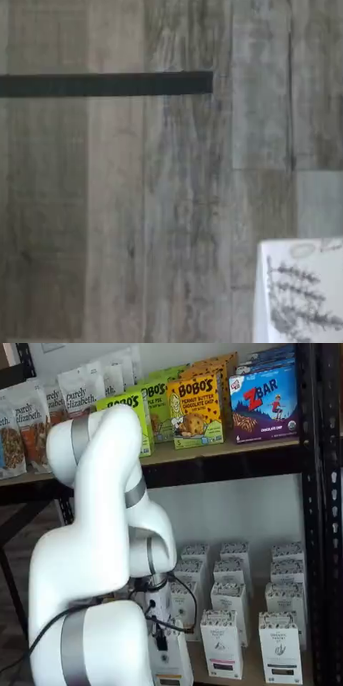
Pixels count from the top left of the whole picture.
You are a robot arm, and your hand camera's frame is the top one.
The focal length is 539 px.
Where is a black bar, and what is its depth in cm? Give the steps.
Pixel: (81, 84)
Edge pixels: (83, 74), (84, 96)
Size in the image = √((84 − 83)² + (96 − 74)²) = 22 px
Real size ≈ 1.8 cm
Depth = focal length × real size ÷ size in the image = 539 × 1.8 ÷ 22 = 44.1 cm
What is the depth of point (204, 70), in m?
0.441
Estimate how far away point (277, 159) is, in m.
0.439
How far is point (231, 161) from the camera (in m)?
0.439
